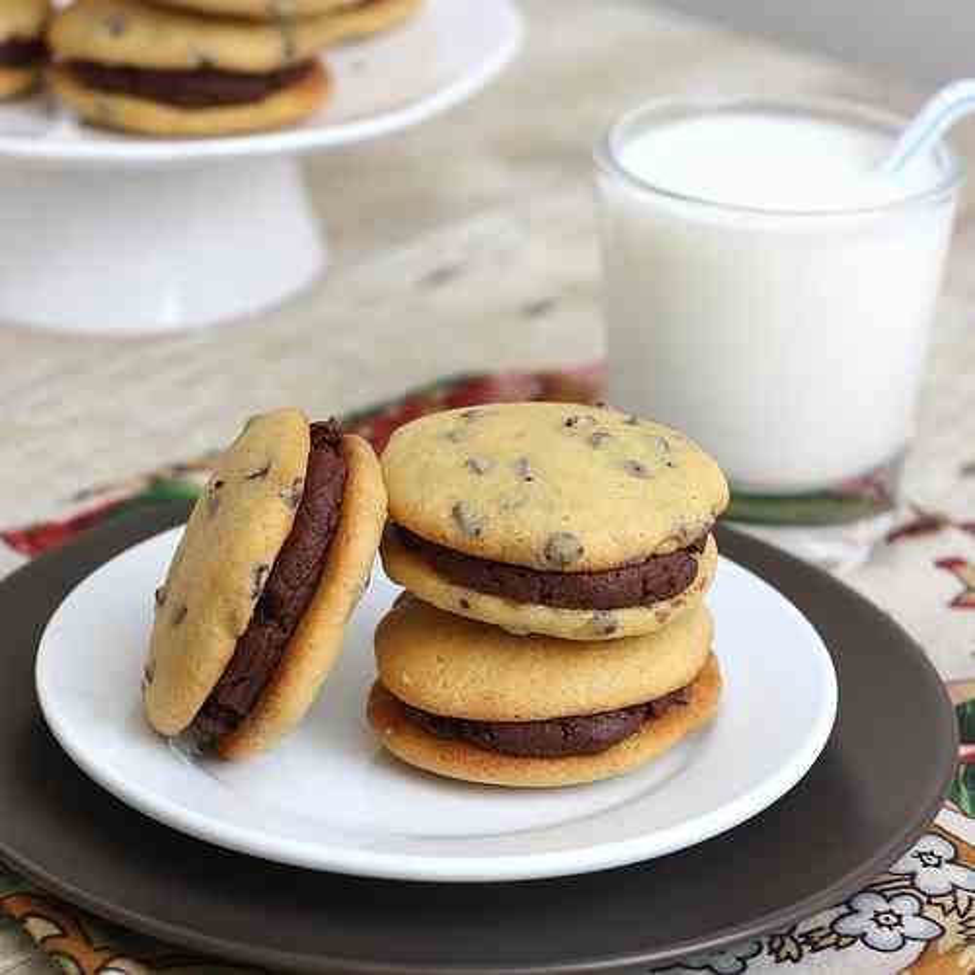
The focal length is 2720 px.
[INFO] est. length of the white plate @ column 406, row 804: 0.149 m.
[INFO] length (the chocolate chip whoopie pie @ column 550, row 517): 0.063 m.
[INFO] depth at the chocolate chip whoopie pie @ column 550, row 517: 0.528 m.
